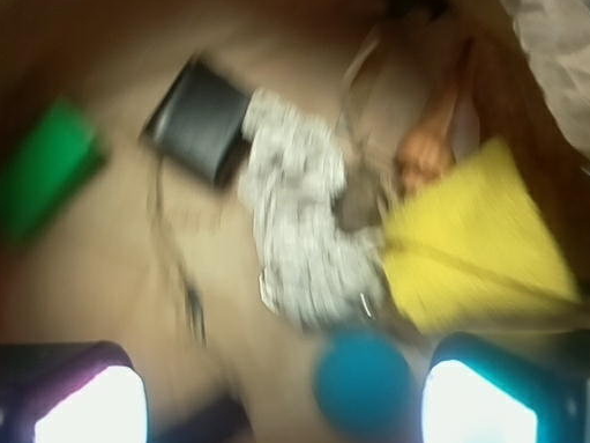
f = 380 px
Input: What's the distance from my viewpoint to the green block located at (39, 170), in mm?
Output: Approximately 180 mm.
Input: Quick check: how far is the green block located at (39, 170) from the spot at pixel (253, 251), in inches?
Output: Approximately 4.5 in.
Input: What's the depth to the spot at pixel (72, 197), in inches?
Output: Approximately 7.5 in.
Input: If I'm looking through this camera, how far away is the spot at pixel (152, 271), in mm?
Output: Approximately 185 mm.
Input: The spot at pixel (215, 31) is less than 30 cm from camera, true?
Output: Yep.
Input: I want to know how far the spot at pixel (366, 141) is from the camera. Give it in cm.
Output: Approximately 19.6 cm.
